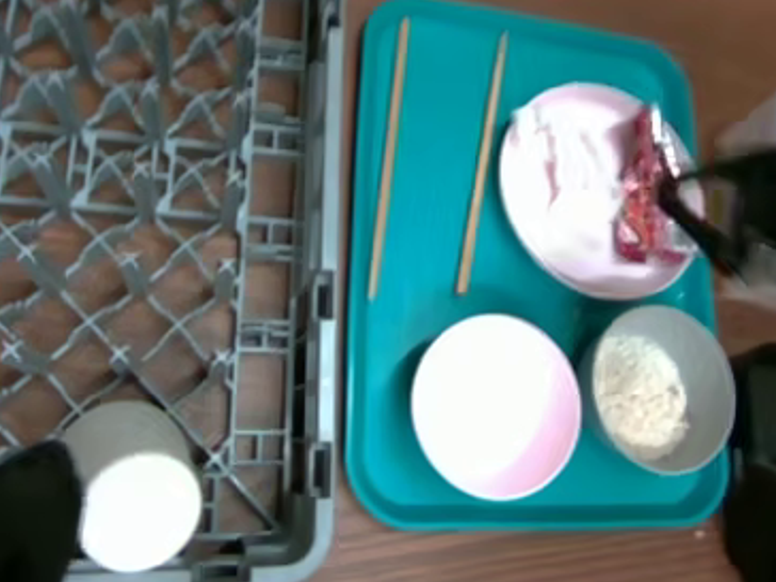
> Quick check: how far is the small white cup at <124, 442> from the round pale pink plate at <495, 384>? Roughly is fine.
That's roughly 250 millimetres.
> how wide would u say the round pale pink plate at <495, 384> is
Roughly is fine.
roughly 119 millimetres
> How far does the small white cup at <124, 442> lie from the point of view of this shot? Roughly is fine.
That's 341 millimetres.
